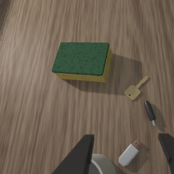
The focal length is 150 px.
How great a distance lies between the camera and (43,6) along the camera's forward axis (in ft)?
1.594

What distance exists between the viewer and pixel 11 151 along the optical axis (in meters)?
0.333

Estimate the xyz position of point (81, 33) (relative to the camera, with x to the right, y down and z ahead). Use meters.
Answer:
(-0.011, -0.132, 0.394)

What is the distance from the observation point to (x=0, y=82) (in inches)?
16.71

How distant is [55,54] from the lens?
1.299 feet

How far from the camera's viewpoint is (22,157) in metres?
0.317

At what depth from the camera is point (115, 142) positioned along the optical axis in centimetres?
26.1

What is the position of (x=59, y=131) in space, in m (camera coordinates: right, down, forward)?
(-0.054, 0.092, 0.311)

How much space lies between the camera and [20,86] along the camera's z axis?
396mm

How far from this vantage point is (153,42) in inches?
12.26

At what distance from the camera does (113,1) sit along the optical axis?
1.302ft
